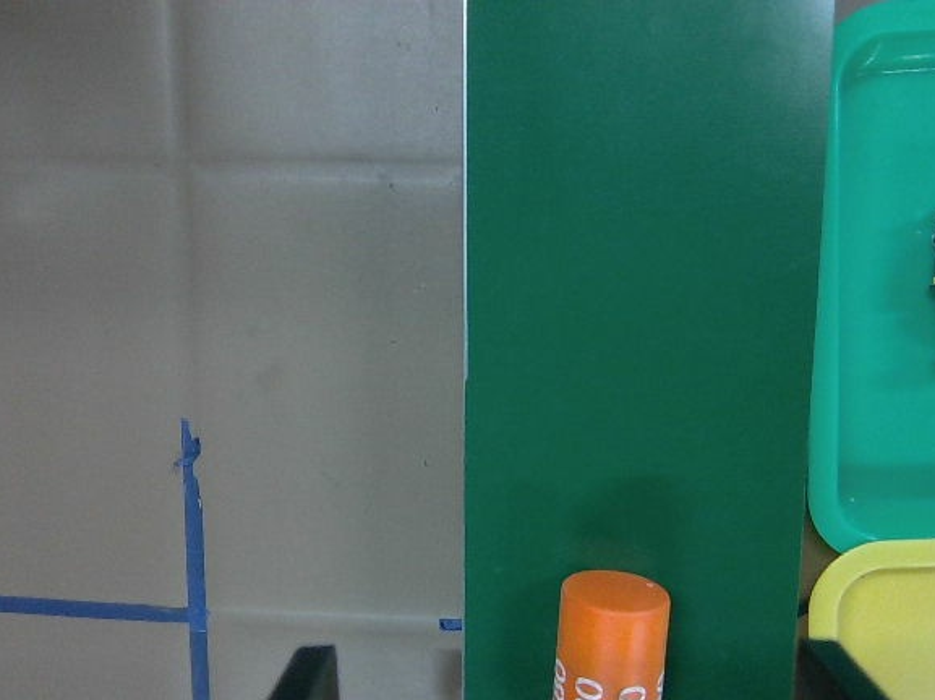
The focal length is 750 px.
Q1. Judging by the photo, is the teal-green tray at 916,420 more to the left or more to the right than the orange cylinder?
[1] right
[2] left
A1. 1

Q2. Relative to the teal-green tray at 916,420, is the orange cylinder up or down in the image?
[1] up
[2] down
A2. 2

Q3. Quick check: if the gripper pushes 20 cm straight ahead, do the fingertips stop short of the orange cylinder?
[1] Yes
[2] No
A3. 2

